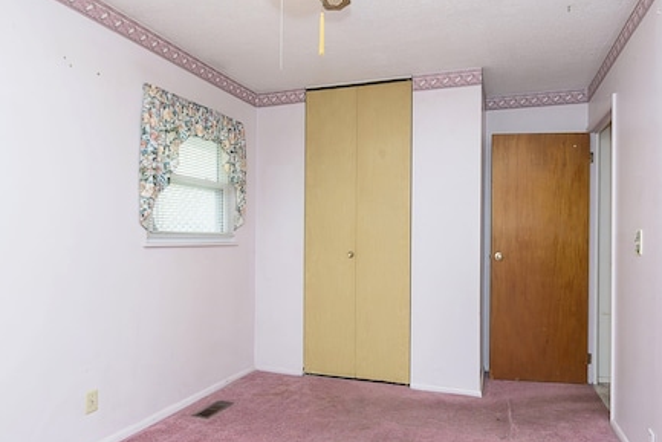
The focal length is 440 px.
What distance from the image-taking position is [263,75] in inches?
133

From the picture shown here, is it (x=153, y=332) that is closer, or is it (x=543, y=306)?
(x=153, y=332)

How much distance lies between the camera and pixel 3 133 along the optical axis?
6.33ft

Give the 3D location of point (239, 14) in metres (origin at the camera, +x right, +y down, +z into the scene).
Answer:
(-0.50, -1.13, 2.44)

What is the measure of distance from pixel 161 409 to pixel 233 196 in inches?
61.8

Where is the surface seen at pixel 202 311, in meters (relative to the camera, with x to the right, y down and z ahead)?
(-0.90, 0.64, 3.15)

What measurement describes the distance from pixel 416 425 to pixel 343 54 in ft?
7.92

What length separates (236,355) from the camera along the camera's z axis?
3.53 meters

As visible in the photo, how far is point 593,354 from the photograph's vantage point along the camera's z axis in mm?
3350

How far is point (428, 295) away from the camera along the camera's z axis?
3251 mm

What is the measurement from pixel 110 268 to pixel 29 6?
129 centimetres

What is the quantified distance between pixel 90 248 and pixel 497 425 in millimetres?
2511

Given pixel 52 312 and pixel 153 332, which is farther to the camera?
pixel 153 332

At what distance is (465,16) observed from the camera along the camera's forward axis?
7.75 feet

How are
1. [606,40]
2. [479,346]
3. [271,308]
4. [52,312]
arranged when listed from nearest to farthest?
[52,312] < [606,40] < [479,346] < [271,308]

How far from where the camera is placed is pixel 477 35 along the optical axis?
8.52 ft

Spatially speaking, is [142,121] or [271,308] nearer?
[142,121]

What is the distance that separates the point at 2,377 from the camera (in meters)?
1.90

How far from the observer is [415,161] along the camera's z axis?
3302 mm

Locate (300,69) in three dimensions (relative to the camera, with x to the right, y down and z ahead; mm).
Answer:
(-218, -1114, 3252)

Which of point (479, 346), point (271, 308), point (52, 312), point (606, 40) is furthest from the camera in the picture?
point (271, 308)

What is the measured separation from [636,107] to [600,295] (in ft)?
5.78

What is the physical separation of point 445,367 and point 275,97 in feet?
8.44
